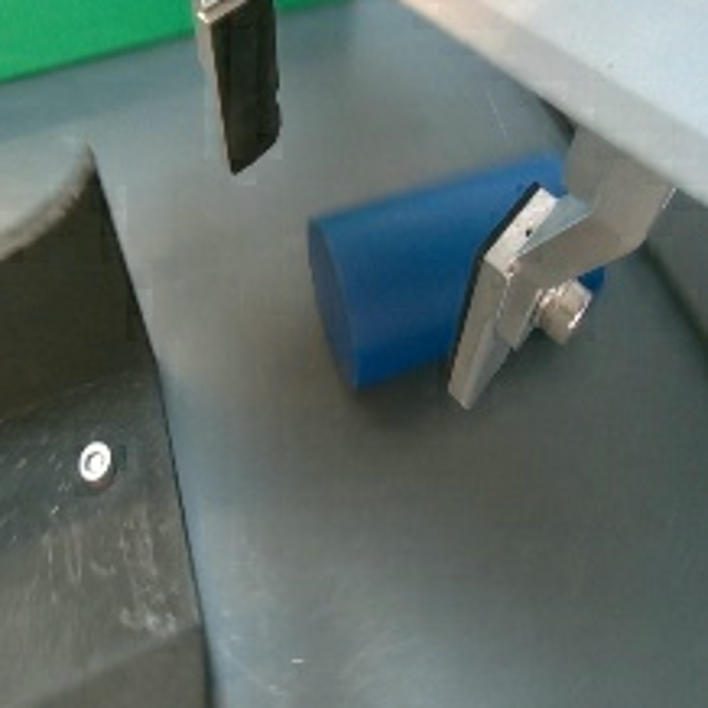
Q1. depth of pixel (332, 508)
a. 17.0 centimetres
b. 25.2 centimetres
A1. a

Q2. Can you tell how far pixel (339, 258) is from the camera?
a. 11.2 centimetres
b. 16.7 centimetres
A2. b

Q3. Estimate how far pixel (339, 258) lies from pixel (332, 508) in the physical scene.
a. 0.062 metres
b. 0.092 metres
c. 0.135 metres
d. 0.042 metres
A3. a

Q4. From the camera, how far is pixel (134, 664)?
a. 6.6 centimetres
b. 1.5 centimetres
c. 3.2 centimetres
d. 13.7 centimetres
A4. d

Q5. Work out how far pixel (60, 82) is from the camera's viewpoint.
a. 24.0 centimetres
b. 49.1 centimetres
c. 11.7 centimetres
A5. a

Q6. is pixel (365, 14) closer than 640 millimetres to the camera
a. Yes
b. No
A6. a

